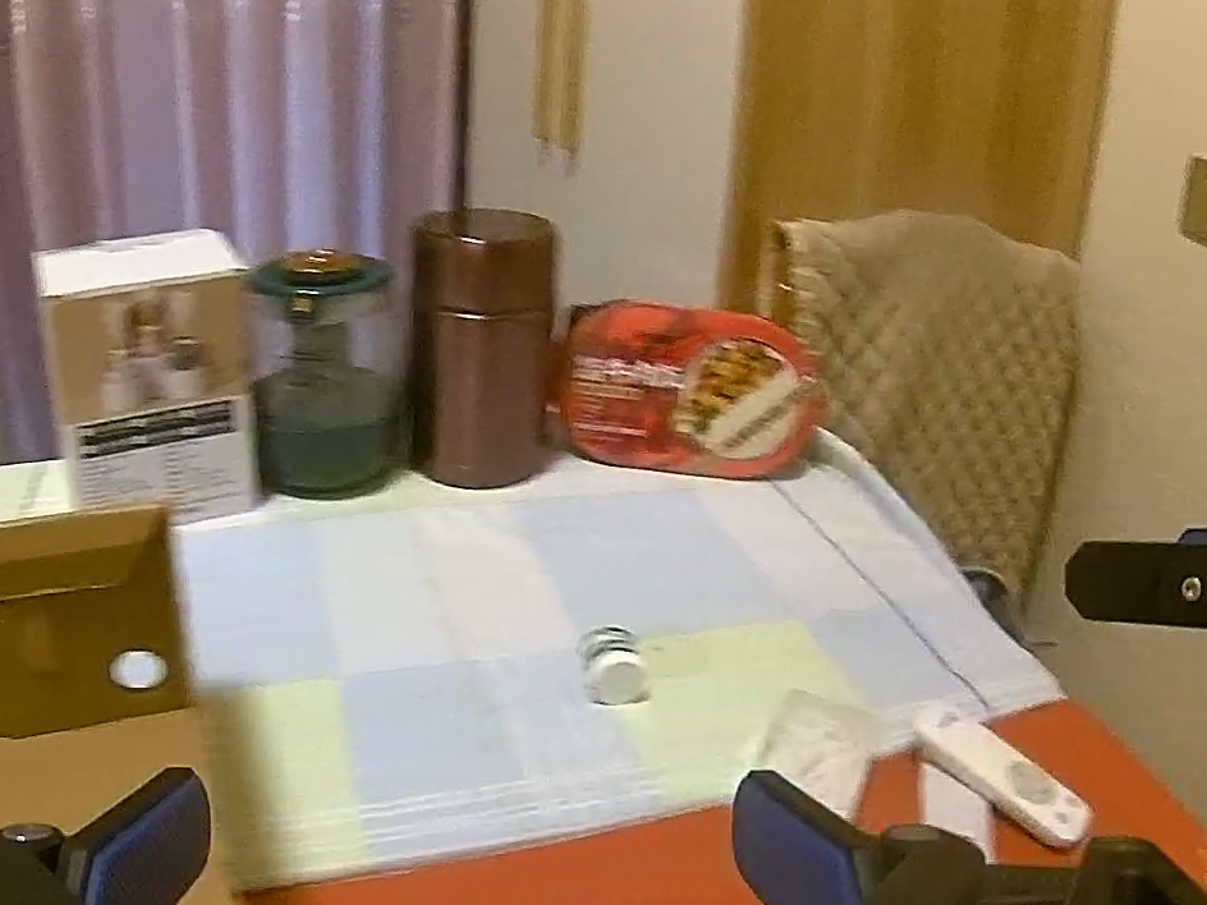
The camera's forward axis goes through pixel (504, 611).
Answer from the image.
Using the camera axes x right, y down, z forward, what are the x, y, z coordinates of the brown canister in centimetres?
(0.4, -19.9, 65.0)
